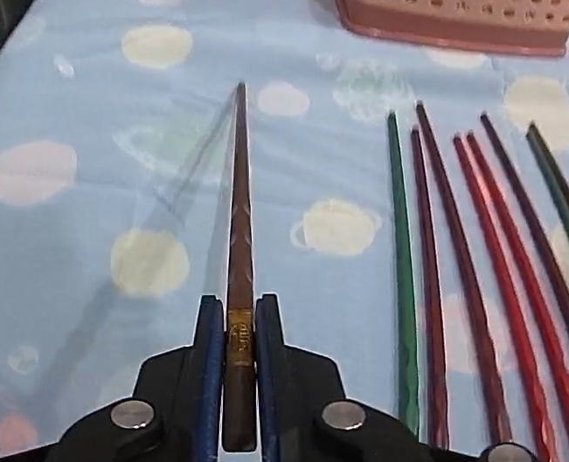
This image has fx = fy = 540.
For my depth test, please say which of point x=135, y=357 and point x=145, y=217 is the farther object. Reply in plain English.
Point x=145, y=217 is further.
How far does the camera sit from point x=381, y=83? Reply in plain English.
12.5 in.
I'd like to know the distance between point x=564, y=269 and point x=145, y=217. Reply in plain English.
Roughly 8.6 in.
I'm trying to tell which is farther from the camera, point x=564, y=269 or point x=48, y=323. Reply in plain English.
The farther one is point x=564, y=269.
Say how much deeper point x=270, y=113 sits than point x=461, y=389. Reply in plain English.
My estimate is 2.9 in.
